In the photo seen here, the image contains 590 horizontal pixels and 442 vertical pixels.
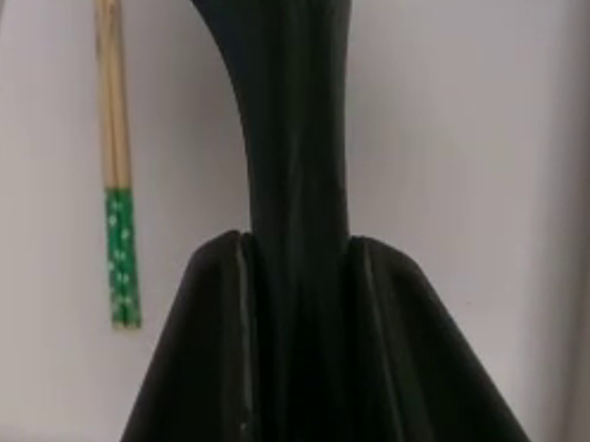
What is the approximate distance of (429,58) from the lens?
0.434m

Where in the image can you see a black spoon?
(272,117)

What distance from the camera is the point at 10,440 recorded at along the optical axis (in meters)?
0.390

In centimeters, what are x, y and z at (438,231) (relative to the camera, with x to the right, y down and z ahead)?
(7.5, 0.6, 41.5)

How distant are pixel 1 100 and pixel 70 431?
18.3 cm

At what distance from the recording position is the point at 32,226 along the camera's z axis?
41.0cm

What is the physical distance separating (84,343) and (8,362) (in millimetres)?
42

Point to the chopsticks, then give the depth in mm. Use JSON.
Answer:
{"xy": [115, 117], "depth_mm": 421}

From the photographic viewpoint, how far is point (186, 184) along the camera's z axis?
16.40 inches

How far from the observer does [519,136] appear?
42.7 cm

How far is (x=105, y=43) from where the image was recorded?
1.407ft

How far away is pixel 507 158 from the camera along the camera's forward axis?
0.425 m

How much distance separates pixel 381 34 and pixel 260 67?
304 millimetres

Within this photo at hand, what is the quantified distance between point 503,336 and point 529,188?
0.262 feet

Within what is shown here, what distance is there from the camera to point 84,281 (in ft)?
1.329

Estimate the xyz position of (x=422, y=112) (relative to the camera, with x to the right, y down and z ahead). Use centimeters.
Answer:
(6.7, -5.7, 42.8)
